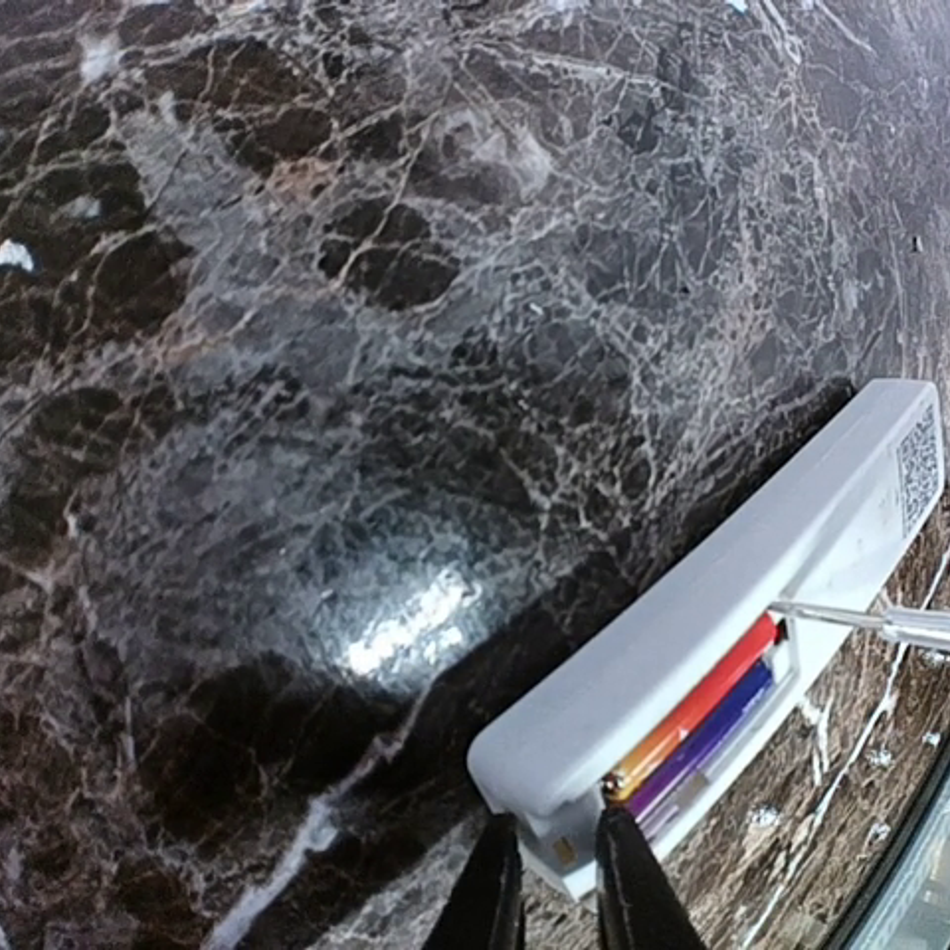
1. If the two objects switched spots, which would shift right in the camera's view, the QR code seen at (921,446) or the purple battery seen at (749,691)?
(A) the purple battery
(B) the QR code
A
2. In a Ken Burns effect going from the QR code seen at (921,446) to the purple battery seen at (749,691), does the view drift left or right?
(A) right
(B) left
B
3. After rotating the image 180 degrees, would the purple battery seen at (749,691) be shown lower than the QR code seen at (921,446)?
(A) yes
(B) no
B
